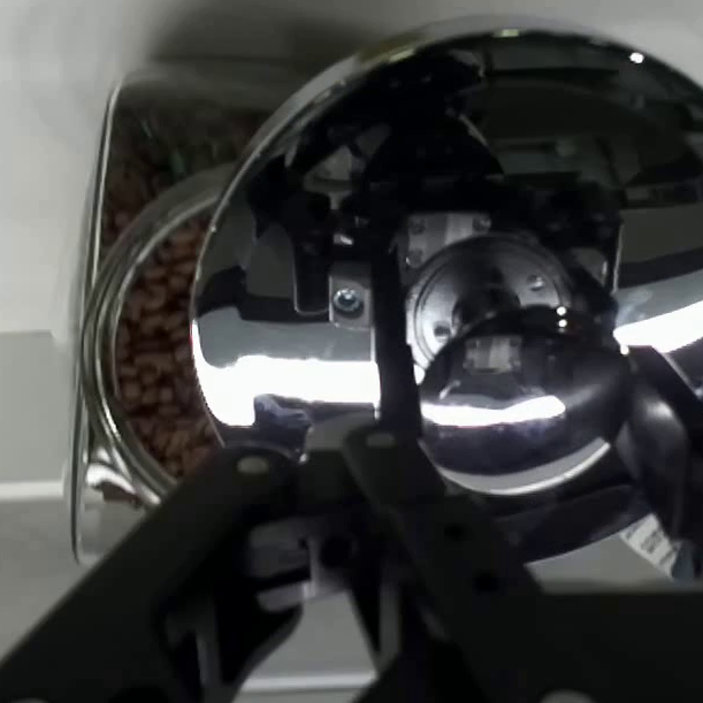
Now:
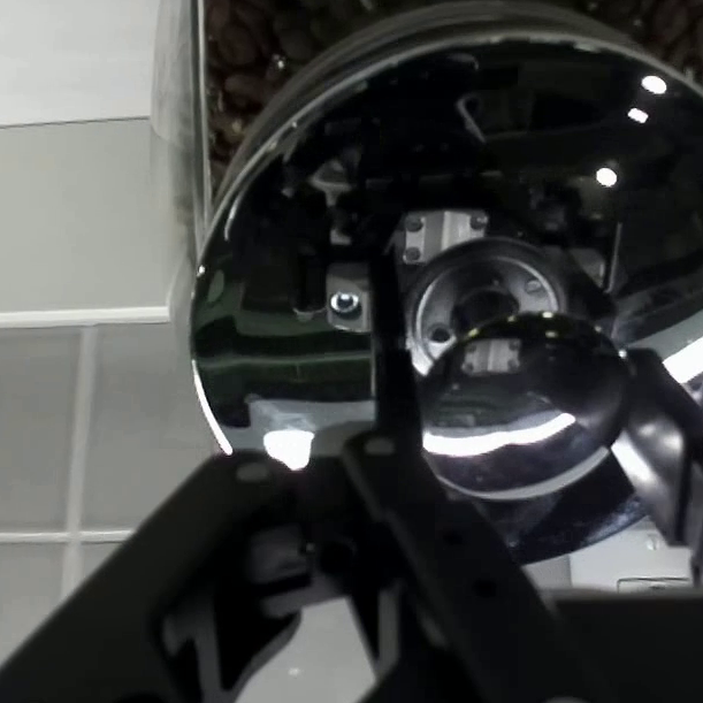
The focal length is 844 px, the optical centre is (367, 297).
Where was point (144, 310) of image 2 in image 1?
[40, 485]
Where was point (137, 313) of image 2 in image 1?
[34, 490]
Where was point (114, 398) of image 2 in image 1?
[1, 568]
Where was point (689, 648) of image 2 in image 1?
on the gripper
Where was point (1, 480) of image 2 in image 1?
out of view
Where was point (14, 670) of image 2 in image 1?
on the gripper
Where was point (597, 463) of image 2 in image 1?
moved
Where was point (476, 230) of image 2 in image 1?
moved
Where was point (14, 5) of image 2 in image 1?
out of view
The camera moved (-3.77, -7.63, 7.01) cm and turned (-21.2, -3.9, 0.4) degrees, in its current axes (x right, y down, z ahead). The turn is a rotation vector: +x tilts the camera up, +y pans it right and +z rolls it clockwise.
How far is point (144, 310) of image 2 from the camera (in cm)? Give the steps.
In image 1: (40, 485)
Lens distortion: small
Corrected for the turn = (40, 485) rotated by (21.2, 3.9, -0.4) degrees = (109, 170)
Parallax in y = 170 - 310 = -140 px
Pixels from centre = 170 - 297 = -127 px
Depth = (focal length · move down - pixels from centre · move ahead) / parallax = (844 · (-7.63) - (-127) · 7.01) / (-140) = (-6439.72 - (-890.27)) / (-140) = -5549.45 / (-140) = 39.6 cm
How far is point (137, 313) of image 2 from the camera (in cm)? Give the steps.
In image 1: (34, 490)
Lens distortion: small
Corrected for the turn = (34, 490) rotated by (21.2, 3.9, -0.4) degrees = (104, 175)
Parallax in y = 175 - 313 = -138 px
Pixels from centre = 175 - 297 = -122 px
Depth = (focal length · move down - pixels from centre · move ahead) / parallax = (844 · (-7.63) - (-122) · 7.01) / (-138) = (-6439.72 - (-855.22)) / (-138) = -5584.5 / (-138) = 40.5 cm
